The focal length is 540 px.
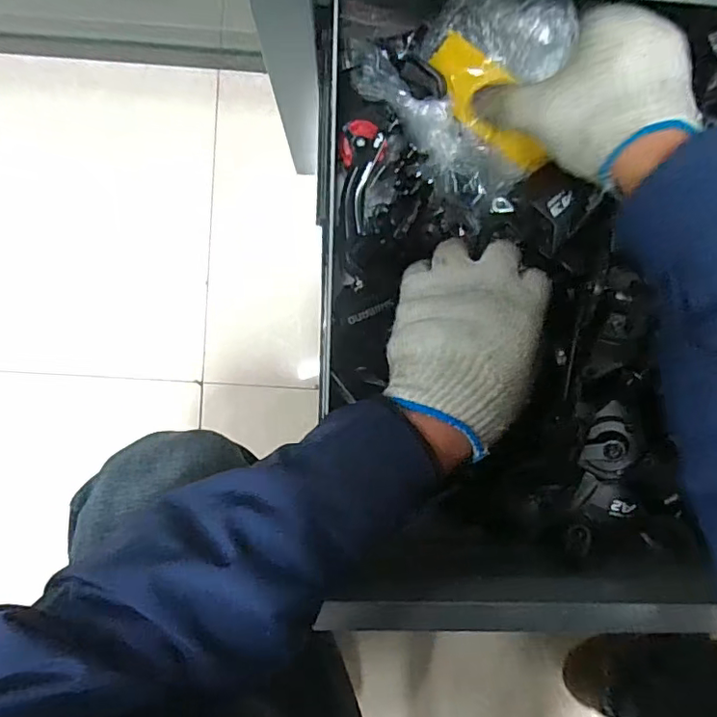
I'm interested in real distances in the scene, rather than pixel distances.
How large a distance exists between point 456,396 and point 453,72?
0.24 metres

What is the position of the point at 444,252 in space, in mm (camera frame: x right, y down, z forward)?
(59, -72, 373)

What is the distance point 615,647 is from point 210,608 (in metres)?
0.54

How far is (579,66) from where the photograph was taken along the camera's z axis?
330mm

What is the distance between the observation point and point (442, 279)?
36.0 centimetres

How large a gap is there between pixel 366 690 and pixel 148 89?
804 millimetres

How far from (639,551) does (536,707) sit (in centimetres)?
39.1

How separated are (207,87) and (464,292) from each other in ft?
1.62

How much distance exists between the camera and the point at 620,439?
38.3 cm

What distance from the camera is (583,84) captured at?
0.33 m

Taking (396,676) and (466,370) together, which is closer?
(466,370)

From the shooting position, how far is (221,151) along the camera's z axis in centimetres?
67.5

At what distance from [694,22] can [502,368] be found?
305mm

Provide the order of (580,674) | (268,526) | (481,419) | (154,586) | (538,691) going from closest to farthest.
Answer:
(154,586) → (268,526) → (481,419) → (580,674) → (538,691)

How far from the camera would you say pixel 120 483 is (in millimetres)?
344

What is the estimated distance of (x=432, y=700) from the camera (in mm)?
700

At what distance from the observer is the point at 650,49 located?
0.32 meters

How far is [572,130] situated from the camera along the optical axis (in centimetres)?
32.5

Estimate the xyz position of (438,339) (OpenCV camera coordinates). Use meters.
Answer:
(0.049, -0.012, 0.337)

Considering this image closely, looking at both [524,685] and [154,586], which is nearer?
[154,586]

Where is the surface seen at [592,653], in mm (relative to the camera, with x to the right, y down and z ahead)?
(270, 342, 629)

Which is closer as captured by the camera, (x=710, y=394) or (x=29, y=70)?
(x=710, y=394)

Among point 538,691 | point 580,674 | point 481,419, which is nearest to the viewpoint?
point 481,419
